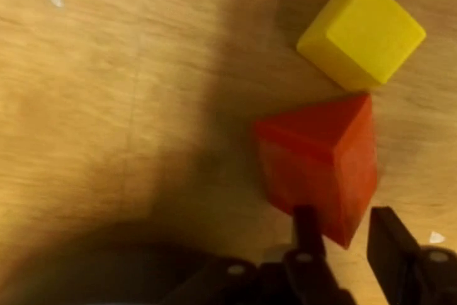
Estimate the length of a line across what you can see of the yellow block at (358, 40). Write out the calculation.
Actual size: about 3.4 cm
Edge pixels: (327, 76), (394, 0)
Size in the image = sqrt((394 - 327)^2 + (76 - 0)^2) = 101 px
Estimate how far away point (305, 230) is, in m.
0.147
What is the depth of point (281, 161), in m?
0.165
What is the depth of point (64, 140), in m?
0.173
